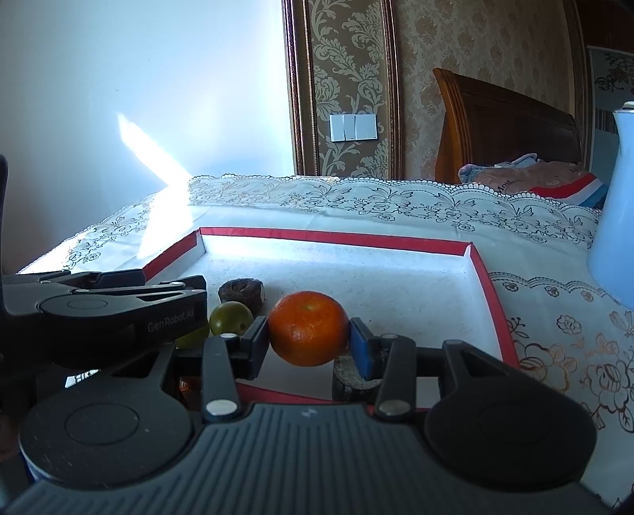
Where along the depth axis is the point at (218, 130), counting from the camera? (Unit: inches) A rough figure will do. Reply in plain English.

In this image, the depth of the point at (218, 130) is roughly 32 in.

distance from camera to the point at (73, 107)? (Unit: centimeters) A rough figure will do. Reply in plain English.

In this image, the depth of the point at (73, 107) is roughly 63 cm.

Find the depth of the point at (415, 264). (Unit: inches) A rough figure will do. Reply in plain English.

The point at (415, 264) sits 11 in from the camera.

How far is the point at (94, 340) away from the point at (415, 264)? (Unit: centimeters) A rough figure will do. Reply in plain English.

Between the point at (94, 340) and the point at (415, 264), the distance is 28 cm.

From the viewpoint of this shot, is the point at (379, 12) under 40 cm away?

Nope

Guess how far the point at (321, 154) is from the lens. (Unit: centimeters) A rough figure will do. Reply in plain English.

The range from the camera to the point at (321, 154) is 92 cm.

